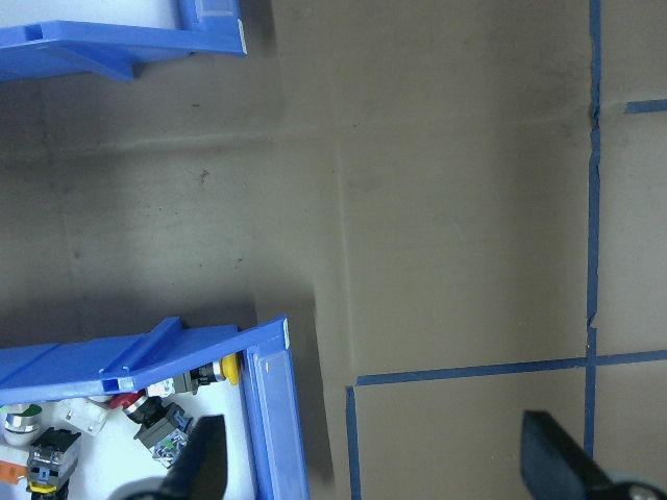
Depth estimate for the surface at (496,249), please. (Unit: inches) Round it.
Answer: approx. 18 in
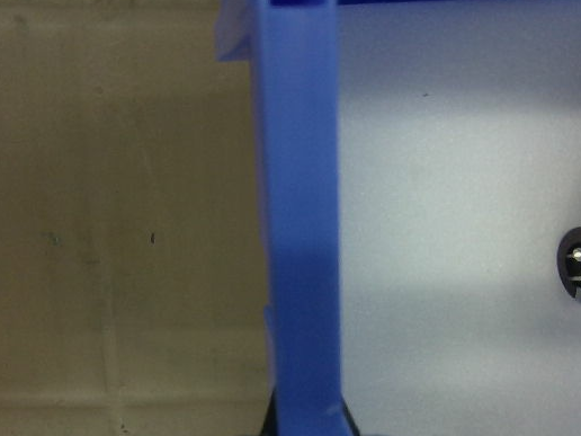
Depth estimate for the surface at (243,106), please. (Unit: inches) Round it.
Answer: approx. 12 in
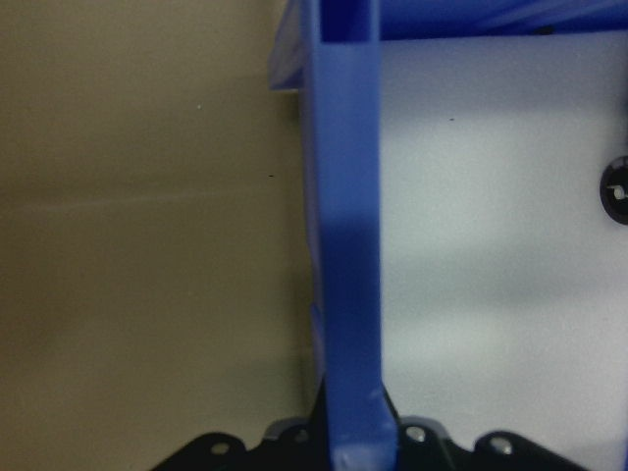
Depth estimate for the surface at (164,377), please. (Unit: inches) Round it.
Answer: approx. 10 in
